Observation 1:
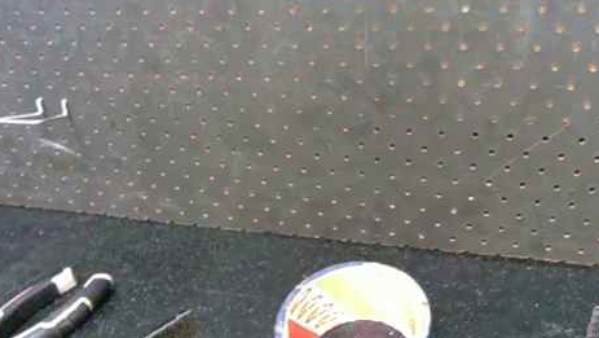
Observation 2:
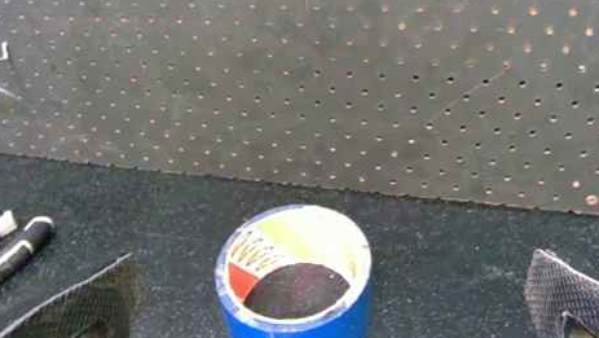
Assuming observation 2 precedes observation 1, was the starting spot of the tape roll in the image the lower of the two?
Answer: No.
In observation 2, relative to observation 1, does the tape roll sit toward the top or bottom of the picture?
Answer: Top.
